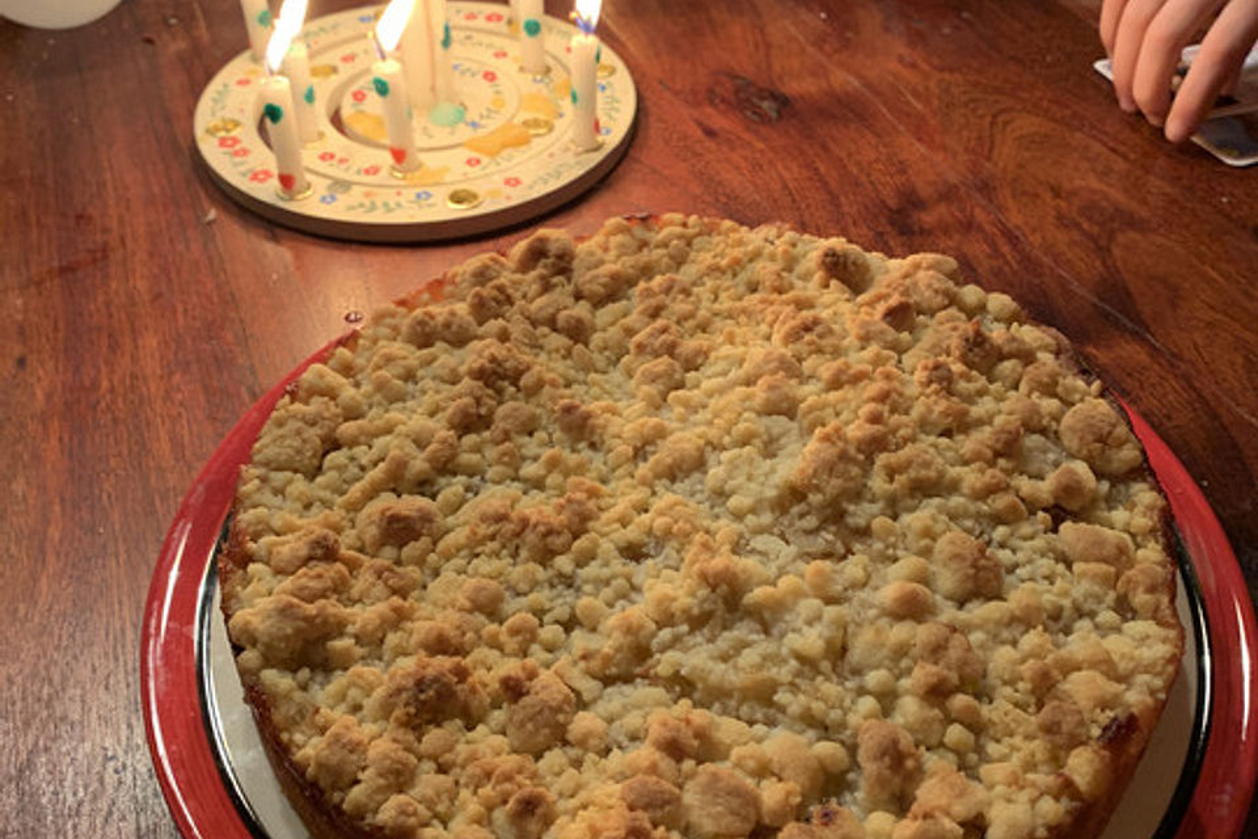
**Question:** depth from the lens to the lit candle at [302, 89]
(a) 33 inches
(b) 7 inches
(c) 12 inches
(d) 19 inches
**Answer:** a

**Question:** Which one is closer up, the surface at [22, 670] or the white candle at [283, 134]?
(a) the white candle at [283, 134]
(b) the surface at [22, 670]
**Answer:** b

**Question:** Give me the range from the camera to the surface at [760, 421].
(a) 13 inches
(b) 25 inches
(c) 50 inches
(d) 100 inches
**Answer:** b

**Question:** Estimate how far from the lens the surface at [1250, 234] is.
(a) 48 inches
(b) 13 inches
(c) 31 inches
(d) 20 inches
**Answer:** c

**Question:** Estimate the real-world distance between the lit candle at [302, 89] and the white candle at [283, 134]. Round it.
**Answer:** 2 inches

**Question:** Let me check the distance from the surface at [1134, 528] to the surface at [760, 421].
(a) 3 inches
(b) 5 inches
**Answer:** b

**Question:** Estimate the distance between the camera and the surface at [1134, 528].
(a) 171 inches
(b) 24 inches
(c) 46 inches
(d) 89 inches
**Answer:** b

